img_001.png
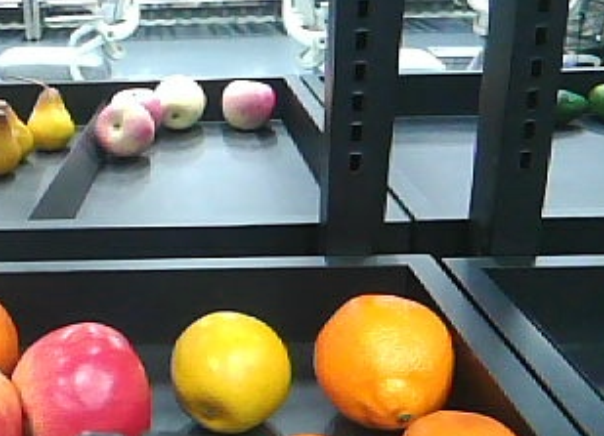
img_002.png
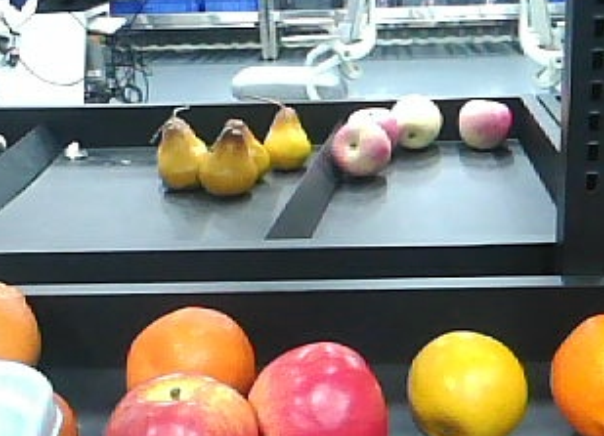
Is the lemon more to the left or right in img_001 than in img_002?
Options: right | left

left

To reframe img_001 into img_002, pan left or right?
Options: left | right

left

